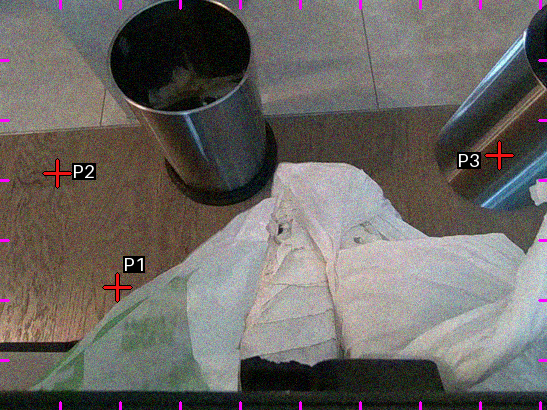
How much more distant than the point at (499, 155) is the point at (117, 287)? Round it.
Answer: 10 centimetres.
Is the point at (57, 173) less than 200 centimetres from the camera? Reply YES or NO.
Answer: YES.
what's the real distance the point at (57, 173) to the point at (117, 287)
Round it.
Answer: 29 centimetres.
